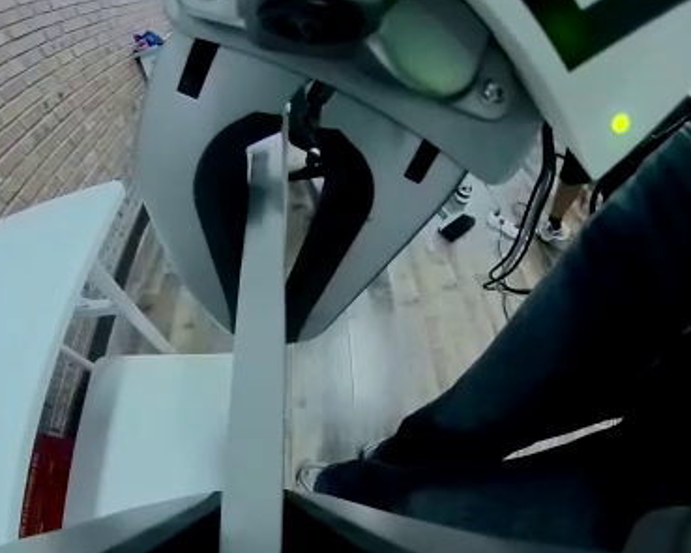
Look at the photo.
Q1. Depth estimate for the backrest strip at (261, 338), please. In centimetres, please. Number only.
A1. 9.2

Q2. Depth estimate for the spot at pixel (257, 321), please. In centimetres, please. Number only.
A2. 9.5

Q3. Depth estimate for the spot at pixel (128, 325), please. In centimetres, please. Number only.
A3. 93.0

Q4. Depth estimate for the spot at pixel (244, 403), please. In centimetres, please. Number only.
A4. 7.7

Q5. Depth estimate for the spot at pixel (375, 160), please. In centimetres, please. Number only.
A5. 9.1

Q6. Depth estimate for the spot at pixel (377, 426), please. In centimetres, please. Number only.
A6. 83.1

